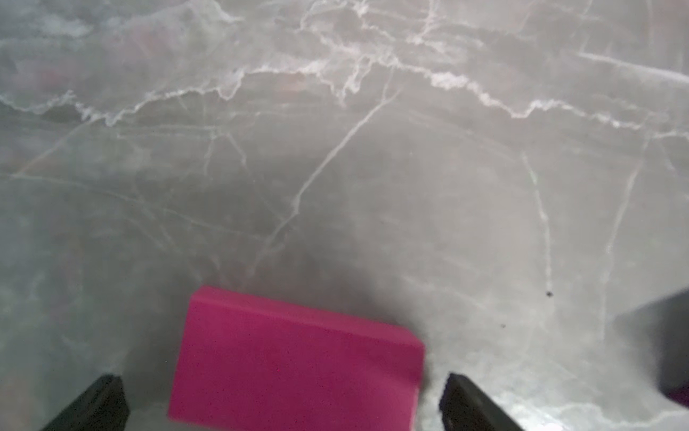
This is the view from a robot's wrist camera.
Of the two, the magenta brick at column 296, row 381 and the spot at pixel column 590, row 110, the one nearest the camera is the magenta brick at column 296, row 381.
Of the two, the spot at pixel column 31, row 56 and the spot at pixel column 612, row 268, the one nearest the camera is the spot at pixel column 31, row 56.
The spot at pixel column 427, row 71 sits 115 millimeters from the camera.
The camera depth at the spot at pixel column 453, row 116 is 116 millimeters.
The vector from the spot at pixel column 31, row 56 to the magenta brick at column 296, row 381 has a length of 118 millimeters.
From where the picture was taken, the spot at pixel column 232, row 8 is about 104 millimeters away.
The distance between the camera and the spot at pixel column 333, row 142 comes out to 110 millimeters.
